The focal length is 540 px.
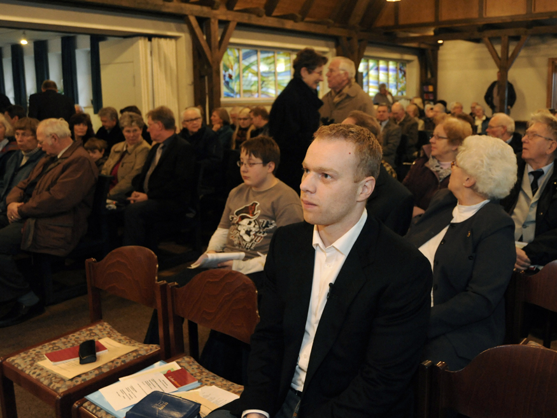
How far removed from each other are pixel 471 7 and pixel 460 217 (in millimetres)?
11826

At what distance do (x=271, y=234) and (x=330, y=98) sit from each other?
212 centimetres

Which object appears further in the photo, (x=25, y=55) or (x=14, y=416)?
(x=25, y=55)

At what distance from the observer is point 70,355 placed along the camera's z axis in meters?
2.14

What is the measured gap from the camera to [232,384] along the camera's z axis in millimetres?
1953

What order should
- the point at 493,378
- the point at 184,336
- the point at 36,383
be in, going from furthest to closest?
the point at 184,336 → the point at 36,383 → the point at 493,378

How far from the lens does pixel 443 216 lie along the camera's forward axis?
7.69 ft

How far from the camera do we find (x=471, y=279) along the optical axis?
6.65 ft

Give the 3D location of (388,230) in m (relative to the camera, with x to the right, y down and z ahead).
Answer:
(0.32, 0.06, 1.57)

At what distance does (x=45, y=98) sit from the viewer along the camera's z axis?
7084 mm

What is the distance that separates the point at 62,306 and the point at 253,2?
7.32 metres

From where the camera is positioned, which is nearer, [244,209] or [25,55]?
[244,209]

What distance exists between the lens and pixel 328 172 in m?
1.48

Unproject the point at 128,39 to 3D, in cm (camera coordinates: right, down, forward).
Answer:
(-231, -263, 842)

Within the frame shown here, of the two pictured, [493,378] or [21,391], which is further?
[21,391]

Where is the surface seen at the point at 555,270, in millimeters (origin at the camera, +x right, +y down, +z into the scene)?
(1046, 232, 2022)

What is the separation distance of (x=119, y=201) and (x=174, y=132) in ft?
2.77

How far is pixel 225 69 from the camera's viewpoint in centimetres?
997

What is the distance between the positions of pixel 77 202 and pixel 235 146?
3.85 meters

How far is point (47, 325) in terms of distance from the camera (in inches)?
144

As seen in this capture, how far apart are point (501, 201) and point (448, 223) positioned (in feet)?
3.87

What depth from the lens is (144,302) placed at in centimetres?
229

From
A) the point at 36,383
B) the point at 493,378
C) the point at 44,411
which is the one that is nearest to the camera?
the point at 493,378
